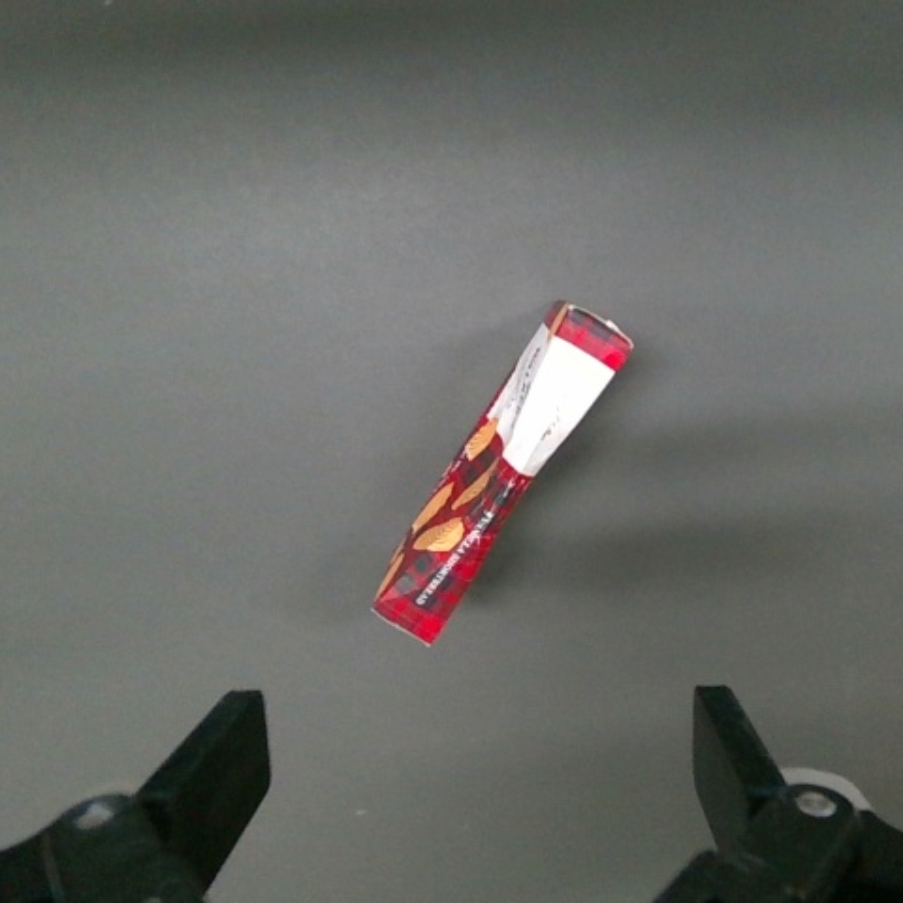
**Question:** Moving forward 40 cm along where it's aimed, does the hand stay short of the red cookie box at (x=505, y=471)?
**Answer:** No.

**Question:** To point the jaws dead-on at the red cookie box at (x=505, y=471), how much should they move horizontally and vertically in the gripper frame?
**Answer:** 0.1 cm to the right; 0.7 cm up.

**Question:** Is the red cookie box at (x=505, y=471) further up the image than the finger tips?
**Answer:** Yes.

